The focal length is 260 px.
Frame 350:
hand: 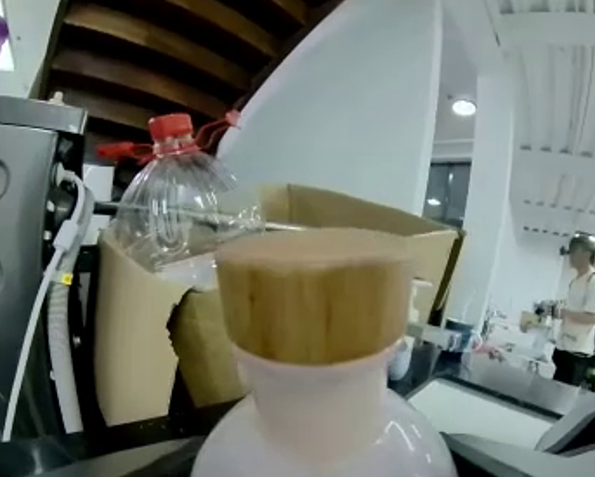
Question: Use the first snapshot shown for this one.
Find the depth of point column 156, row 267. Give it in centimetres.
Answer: 32.1 centimetres.

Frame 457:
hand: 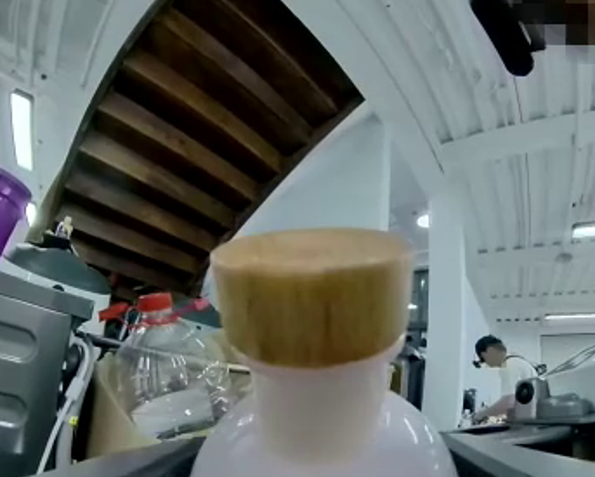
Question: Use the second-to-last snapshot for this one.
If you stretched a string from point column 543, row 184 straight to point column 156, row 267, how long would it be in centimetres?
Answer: 490.0 centimetres.

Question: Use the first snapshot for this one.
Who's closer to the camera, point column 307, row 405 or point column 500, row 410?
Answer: Point column 307, row 405.

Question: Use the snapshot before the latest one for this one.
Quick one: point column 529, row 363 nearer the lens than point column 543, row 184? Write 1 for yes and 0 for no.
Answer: 1

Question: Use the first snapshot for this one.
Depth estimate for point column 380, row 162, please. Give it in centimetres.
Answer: 112.5 centimetres.

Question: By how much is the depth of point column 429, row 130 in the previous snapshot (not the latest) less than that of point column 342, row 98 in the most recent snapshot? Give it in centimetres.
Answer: 76.9 centimetres.

